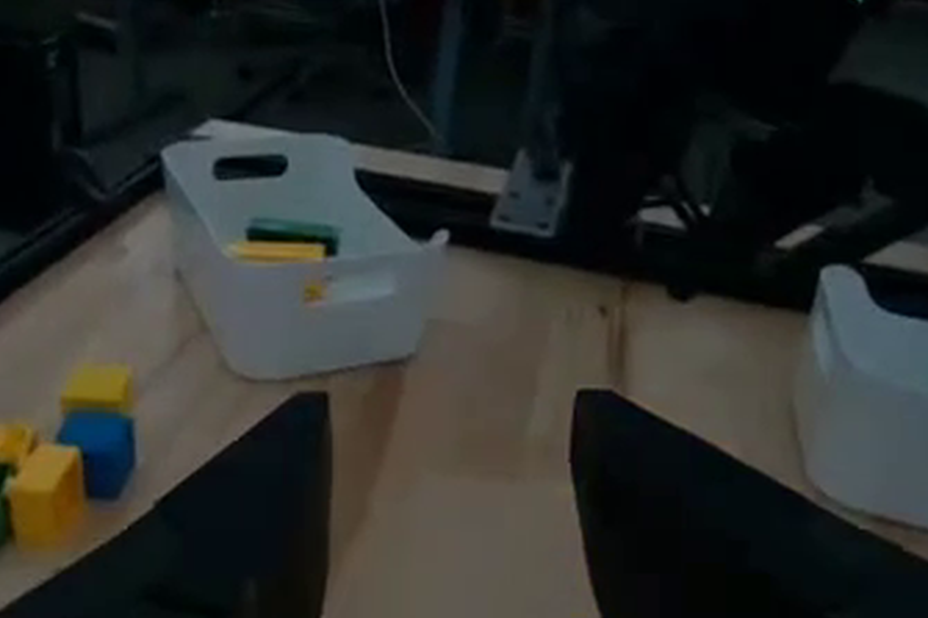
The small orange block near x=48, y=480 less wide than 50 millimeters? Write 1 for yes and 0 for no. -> 1
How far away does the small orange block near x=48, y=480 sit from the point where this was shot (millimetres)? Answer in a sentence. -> The camera is 387 millimeters from the small orange block near x=48, y=480.
